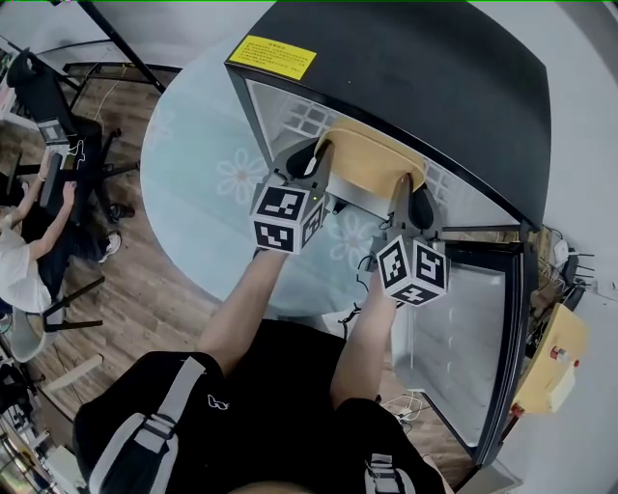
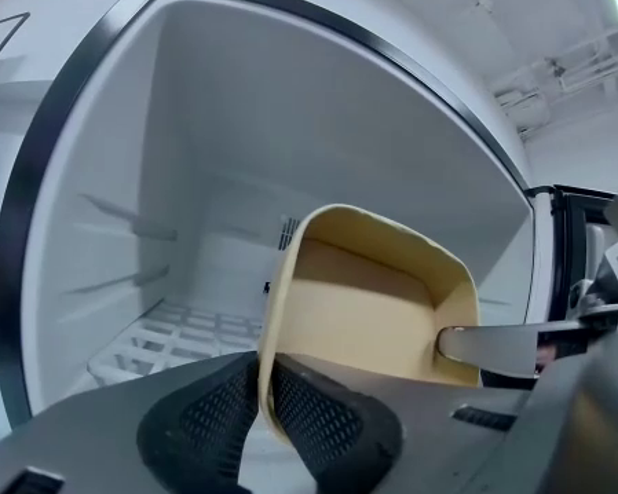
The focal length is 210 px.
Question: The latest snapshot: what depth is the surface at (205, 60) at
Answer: 8.3 centimetres

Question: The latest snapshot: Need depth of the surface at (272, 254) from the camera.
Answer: 27.7 centimetres

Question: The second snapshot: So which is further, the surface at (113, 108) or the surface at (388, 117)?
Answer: the surface at (388, 117)

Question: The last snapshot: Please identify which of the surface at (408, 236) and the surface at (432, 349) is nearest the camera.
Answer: the surface at (408, 236)

